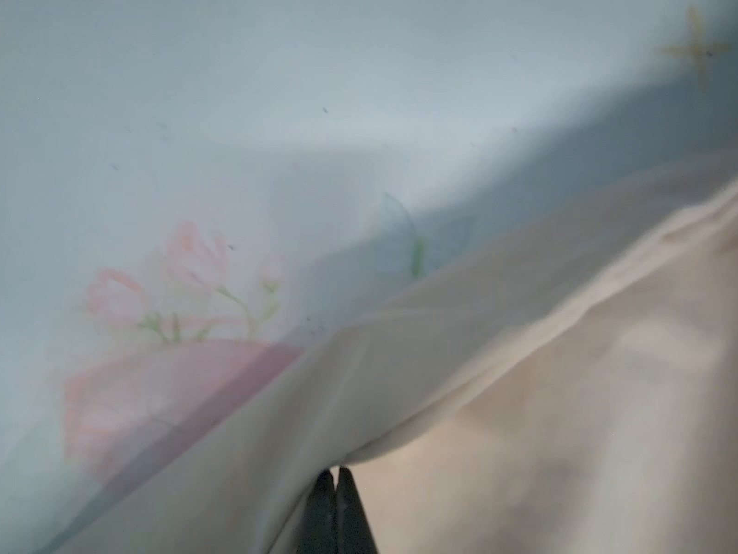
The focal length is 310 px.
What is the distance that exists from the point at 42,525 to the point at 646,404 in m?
0.226

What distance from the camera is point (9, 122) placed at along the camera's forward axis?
0.117 metres

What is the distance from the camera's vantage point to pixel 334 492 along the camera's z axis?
0.253ft

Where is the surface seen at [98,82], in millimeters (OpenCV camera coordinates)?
(-114, -77, 123)

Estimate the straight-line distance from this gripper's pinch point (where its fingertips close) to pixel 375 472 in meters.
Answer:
0.031

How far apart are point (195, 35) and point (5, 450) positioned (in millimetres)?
175

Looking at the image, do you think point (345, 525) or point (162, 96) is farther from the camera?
point (162, 96)

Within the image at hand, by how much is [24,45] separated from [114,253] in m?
0.093

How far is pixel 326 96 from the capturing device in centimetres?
13.5

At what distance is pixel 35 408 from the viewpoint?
0.343 ft

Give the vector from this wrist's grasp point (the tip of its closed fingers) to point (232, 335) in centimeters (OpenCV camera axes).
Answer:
(-4.3, -3.5, 2.8)

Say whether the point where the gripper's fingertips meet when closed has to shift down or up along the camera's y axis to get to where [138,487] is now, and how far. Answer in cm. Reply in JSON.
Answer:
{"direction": "down", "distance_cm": 1.9}

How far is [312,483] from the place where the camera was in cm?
9.3

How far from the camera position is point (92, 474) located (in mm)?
104

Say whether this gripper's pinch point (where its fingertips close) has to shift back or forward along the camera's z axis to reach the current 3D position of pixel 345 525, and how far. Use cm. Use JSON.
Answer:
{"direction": "back", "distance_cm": 2.4}

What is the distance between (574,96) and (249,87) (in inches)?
5.40

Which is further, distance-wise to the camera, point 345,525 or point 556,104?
point 556,104

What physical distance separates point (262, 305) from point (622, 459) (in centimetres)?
13.7

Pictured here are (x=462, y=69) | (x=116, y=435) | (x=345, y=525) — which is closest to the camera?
(x=345, y=525)

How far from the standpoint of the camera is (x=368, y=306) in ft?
0.413

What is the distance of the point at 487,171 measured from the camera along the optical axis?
139mm

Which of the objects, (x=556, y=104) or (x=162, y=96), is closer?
(x=162, y=96)

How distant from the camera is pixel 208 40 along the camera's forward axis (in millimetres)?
132

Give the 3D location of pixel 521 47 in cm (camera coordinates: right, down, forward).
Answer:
(6.3, -9.0, 14.8)

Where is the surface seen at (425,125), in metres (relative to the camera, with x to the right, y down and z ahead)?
(0.023, -0.059, 0.138)

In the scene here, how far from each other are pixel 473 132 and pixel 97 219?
160 millimetres

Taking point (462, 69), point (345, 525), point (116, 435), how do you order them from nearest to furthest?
point (345, 525), point (116, 435), point (462, 69)
